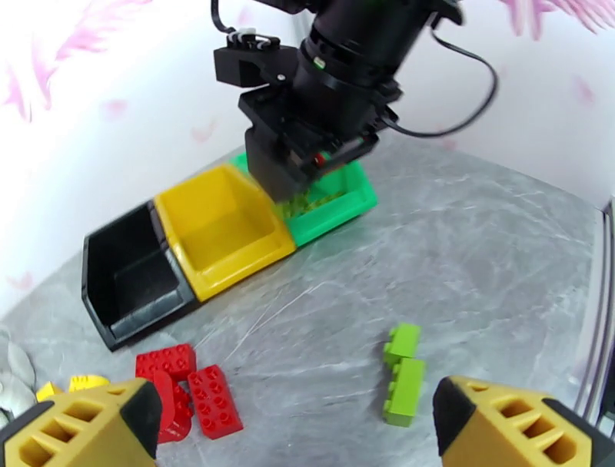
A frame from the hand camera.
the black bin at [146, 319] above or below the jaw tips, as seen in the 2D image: Above
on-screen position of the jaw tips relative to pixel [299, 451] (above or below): Above
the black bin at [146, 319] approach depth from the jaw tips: 6.9 in
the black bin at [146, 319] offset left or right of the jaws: Left: 6.3 in
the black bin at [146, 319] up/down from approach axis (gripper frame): Down: 5.1 in
